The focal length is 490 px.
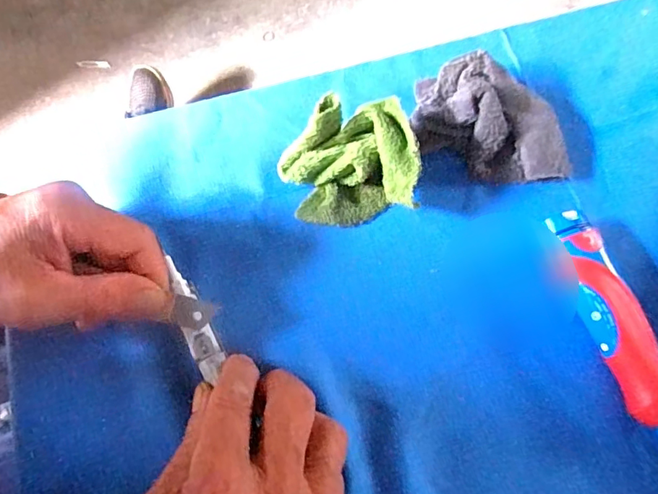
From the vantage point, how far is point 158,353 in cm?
43.4

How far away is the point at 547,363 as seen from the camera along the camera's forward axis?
29.6 centimetres

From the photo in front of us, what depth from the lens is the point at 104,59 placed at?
121.7 centimetres

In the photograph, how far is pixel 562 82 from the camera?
38.2cm

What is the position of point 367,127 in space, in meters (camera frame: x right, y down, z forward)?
(0.025, -0.076, 0.316)

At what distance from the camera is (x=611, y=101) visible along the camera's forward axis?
0.38 meters

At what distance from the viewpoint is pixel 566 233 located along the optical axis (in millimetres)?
301

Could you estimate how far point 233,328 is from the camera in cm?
30.0

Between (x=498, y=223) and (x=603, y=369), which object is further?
(x=498, y=223)

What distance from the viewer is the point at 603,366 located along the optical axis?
0.932 feet

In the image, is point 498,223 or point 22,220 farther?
point 498,223

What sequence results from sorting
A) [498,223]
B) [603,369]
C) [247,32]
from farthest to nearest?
[247,32], [498,223], [603,369]

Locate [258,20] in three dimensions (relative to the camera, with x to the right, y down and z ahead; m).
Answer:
(-0.177, -0.567, 1.233)

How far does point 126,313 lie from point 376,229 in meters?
0.16

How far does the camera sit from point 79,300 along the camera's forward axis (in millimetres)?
256

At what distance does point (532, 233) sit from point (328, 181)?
0.452 ft

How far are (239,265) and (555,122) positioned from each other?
0.780 feet

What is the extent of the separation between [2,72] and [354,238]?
121.1 cm

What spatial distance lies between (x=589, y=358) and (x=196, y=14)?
4.128 feet

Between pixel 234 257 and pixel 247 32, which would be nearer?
pixel 234 257

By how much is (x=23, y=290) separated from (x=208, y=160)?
14.7cm

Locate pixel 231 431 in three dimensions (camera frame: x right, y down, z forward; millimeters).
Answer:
(-45, 85, 227)

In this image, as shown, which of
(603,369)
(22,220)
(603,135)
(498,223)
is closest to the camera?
(22,220)
